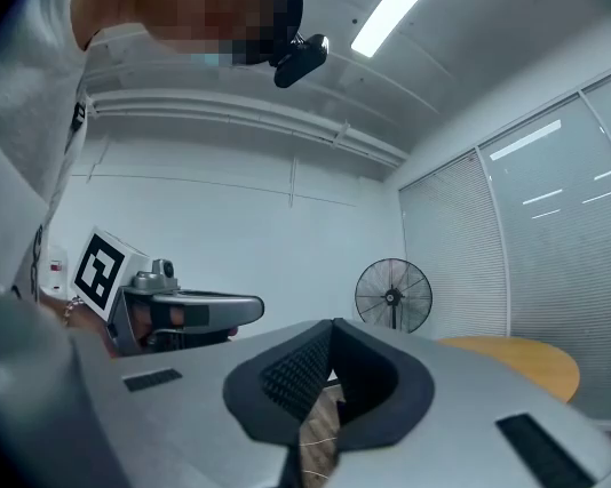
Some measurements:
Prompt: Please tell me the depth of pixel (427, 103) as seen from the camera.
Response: 4ft

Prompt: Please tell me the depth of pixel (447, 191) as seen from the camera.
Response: 4ft

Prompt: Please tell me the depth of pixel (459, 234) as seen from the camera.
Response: 4ft

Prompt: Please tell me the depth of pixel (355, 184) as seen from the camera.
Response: 7ft

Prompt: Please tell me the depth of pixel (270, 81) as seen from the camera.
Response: 6ft

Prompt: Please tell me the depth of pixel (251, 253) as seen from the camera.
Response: 6ft

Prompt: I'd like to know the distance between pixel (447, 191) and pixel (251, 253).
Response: 7ft

